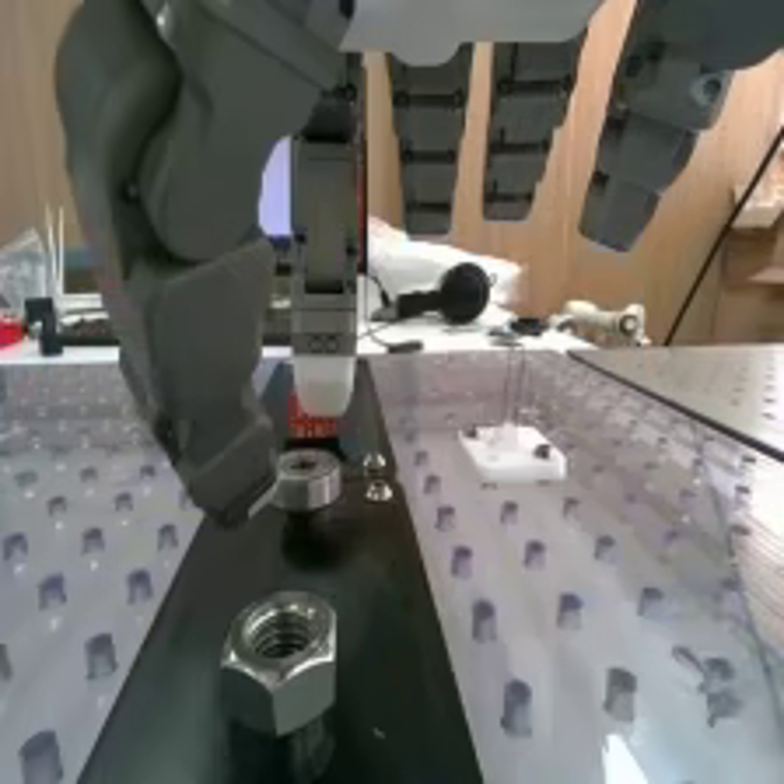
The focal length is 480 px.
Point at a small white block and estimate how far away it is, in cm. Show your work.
Position in the image: (512, 456)
Opposite edges: (463, 451), (558, 451)
Size in pixels = 558 - 463 = 95 px
Physical size: about 4.0 cm
Depth = focal length * physical size / size in pixels = 480 * 4.0 / 95 = 20.2 cm
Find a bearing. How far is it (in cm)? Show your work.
Position in the image: (306, 477)
Opposite edges: (309, 449), (309, 509)
Size in pixels = 509 - 449 = 60 px
Physical size: about 1.7 cm
Depth = focal length * physical size / size in pixels = 480 * 1.7 / 60 = 13.6 cm
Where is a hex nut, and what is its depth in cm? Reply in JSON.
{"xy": [281, 663], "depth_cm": 7.5}
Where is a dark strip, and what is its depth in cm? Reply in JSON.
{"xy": [404, 701], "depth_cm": 9.3}
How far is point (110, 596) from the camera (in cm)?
13.6
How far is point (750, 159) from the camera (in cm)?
271.9
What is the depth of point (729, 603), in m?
0.131
